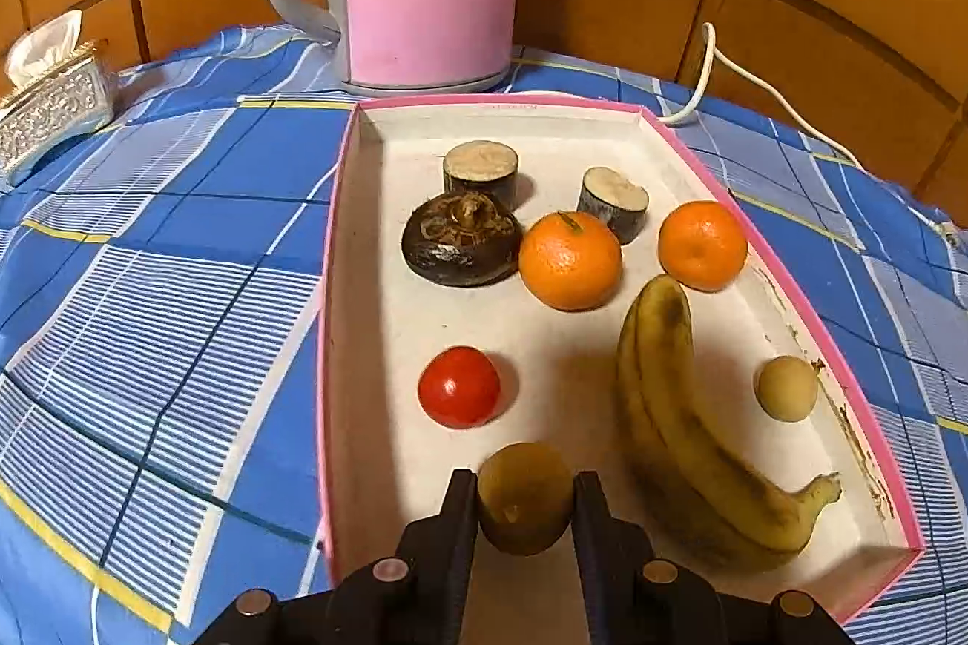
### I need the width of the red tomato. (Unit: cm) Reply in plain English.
The red tomato is roughly 2.4 centimetres across.

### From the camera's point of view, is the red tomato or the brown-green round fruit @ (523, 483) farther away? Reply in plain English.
Looking at the brown-green round fruit @ (523, 483) and the red tomato, the one further back is the red tomato.

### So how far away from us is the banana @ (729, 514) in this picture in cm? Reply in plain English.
The picture puts the banana @ (729, 514) at a depth of 11.7 centimetres.

